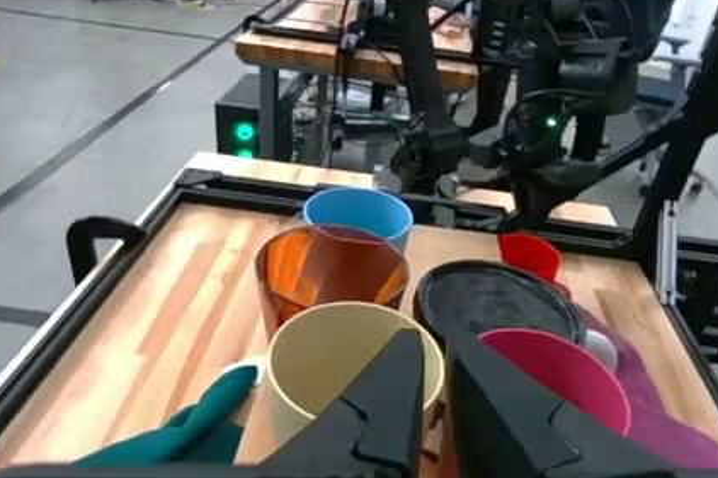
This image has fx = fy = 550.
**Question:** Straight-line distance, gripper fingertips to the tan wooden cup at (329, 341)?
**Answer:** Something like 6 in.

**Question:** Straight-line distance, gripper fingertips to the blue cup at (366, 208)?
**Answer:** Something like 12 in.

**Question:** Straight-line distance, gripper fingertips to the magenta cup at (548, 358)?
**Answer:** Something like 7 in.

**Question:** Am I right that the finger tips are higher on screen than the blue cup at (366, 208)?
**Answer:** No.

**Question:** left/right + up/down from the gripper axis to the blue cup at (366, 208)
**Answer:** It's 1 in left and 2 in down in the gripper's frame.

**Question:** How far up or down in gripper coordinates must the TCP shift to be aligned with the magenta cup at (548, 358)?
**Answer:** Go 3 in down.

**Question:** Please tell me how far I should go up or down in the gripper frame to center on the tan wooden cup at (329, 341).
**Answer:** Shift 3 in down.

